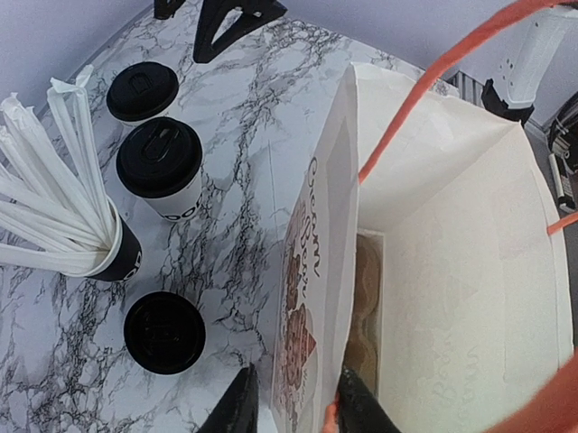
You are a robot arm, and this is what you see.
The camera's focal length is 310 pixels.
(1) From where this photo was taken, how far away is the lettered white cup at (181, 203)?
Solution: 308 mm
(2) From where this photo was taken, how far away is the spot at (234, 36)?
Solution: 216 mm
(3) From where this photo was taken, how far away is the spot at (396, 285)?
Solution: 300 mm
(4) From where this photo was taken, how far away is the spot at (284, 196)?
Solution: 399 mm
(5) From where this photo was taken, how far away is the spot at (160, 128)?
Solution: 271 mm
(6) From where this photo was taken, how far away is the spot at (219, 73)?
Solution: 465 mm
